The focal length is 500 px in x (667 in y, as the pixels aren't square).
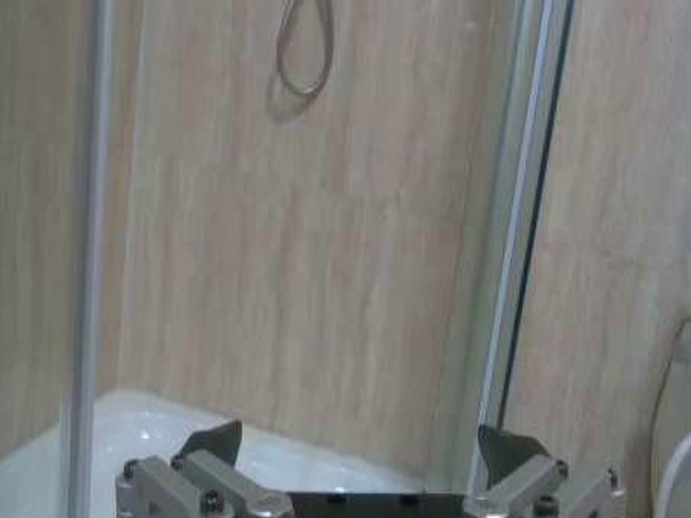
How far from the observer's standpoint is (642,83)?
1075mm

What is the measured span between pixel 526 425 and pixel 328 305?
49.5 centimetres

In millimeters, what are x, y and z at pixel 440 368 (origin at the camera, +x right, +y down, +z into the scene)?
(219, 189, 1159)

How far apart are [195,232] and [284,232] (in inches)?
8.69

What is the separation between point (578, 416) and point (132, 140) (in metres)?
1.146

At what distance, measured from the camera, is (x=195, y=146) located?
1.202 m

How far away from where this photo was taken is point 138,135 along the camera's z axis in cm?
121.8

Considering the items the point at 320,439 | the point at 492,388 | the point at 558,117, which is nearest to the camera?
the point at 492,388

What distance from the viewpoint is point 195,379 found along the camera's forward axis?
1235mm

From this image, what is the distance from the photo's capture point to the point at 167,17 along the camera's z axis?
1.194 m

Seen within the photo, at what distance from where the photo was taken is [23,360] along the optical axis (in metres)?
0.952

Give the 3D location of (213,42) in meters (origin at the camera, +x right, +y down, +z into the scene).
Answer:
(-0.309, -0.382, 1.183)

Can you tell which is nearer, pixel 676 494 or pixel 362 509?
pixel 362 509

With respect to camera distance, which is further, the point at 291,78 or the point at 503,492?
the point at 291,78

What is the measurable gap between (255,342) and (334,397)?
21.6 cm

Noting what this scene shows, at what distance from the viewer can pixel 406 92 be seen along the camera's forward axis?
113.3 cm

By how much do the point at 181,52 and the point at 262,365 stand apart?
0.590 meters

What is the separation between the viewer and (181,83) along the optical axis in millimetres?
1198

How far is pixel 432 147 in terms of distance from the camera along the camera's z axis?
1132 mm

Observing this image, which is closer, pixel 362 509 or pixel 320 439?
pixel 362 509

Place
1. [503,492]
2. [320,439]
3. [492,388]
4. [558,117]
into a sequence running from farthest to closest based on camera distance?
[320,439]
[558,117]
[492,388]
[503,492]

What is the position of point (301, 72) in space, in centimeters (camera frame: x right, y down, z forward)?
(-10.1, -32.0, 116.1)

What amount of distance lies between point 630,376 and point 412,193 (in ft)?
1.842
